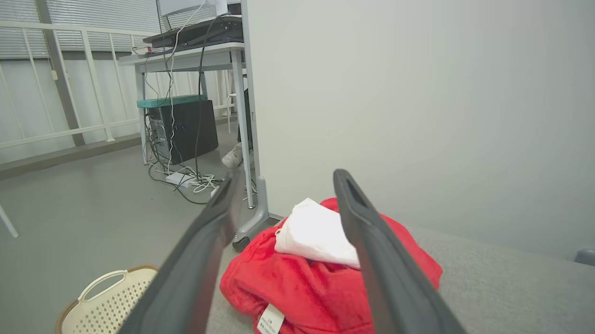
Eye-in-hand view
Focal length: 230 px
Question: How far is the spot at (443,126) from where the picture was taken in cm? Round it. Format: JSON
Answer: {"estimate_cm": 58}

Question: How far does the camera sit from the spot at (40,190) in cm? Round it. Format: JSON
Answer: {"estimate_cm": 156}

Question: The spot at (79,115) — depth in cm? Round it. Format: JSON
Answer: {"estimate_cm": 206}

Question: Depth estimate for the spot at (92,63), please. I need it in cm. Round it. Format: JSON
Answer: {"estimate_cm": 191}

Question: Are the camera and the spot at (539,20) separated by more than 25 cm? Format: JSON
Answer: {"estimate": true}

